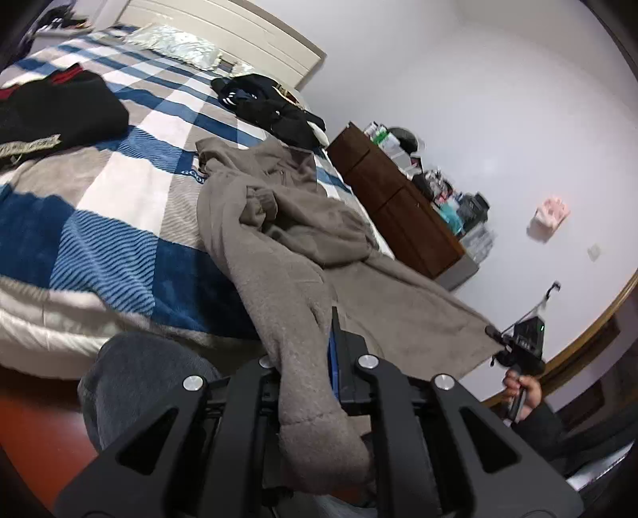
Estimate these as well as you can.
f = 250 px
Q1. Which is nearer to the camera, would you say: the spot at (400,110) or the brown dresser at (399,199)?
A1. Of the spot at (400,110) and the brown dresser at (399,199), the shallower in depth is the brown dresser at (399,199).

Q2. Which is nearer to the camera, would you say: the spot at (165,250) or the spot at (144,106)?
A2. Of the spot at (165,250) and the spot at (144,106), the shallower in depth is the spot at (165,250).

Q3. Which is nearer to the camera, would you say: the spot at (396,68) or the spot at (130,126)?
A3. Of the spot at (396,68) and the spot at (130,126), the shallower in depth is the spot at (130,126).

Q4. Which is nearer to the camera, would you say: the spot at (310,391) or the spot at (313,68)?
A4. Of the spot at (310,391) and the spot at (313,68), the shallower in depth is the spot at (310,391).

